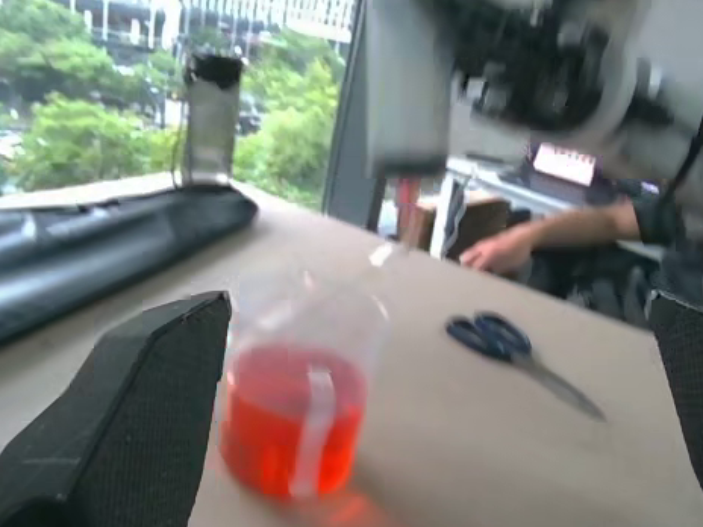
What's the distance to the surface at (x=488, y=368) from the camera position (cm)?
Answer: 50.9 cm
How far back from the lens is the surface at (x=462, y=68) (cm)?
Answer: 30.3 cm
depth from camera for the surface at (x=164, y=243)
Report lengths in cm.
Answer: 57.1 cm
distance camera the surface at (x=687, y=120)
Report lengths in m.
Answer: 0.314 m
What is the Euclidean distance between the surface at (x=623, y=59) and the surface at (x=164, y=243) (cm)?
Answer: 42.4 cm
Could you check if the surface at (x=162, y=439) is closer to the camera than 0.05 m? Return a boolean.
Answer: false
